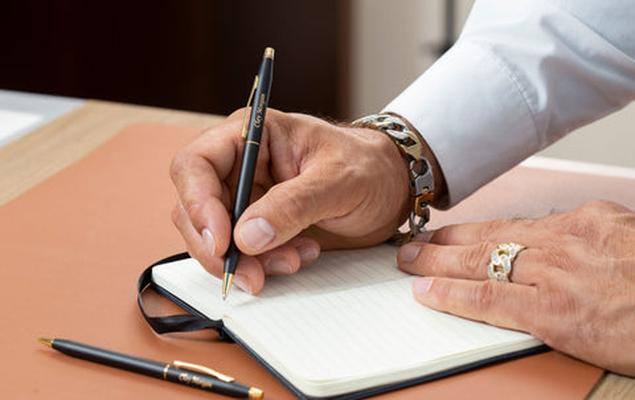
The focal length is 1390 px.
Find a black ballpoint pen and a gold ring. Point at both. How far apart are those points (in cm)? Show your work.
Black ballpoint pen: pixel (249, 156), depth ≈ 73.8 cm
Gold ring: pixel (503, 261), depth ≈ 71.2 cm
Offset across the image ≈ 14.3 cm
Depth offset = 73.8 − 71.2 = 2.6 cm
Straight-line distance = √(offset across the image² + depth offset²) = √(14.3² + 2.6²) = 14.5 cm
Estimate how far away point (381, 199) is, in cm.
77.9
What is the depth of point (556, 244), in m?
0.719
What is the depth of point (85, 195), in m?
0.874
